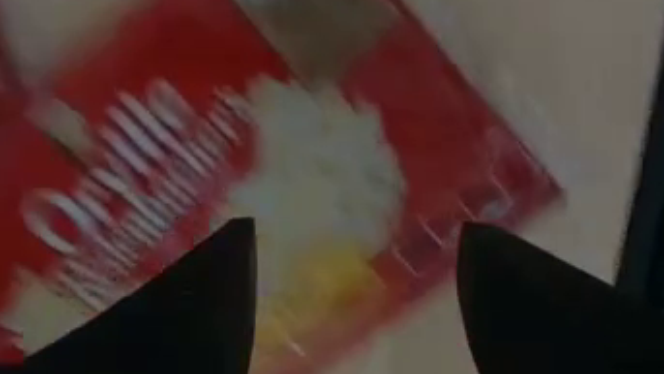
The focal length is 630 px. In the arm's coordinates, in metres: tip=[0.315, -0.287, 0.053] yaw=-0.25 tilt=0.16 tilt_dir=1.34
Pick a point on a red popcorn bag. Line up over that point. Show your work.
Red popcorn bag: pixel (270, 103)
Spot straight below the gripper: (349, 184)
Error right in the image ≈ -0.019 m
Error up in the image ≈ 0.020 m
Image right, in the arm's axes = (cos(yaw), sin(yaw)) = (cos(-0.25), sin(-0.25)) = (0.969, -0.247)
Image up, in the arm's axes = (-sin(yaw), cos(yaw)) = (0.247, 0.969)
Move = error right * image right + error up * image up = -0.019 * (0.969, -0.247) + 0.020 * (0.247, 0.969) = (-0.013, 0.024) m
Target = tip + move = (0.315, -0.287) + (-0.013, 0.024) = (0.302, -0.263) m
Length of the move = sqrt((-0.013)^2 + 0.024^2) = 0.027 m
Already lined up (within 0.02 m)? 0.027 >= 0.02, so no
